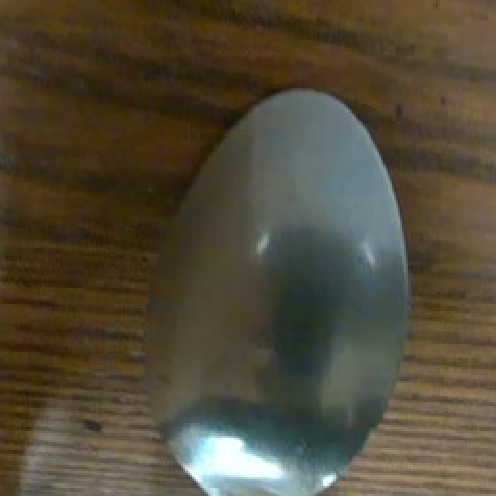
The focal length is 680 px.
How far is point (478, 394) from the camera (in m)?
0.086
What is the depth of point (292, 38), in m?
0.071
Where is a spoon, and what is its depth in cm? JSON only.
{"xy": [278, 319], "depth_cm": 6.9}
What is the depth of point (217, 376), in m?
0.071
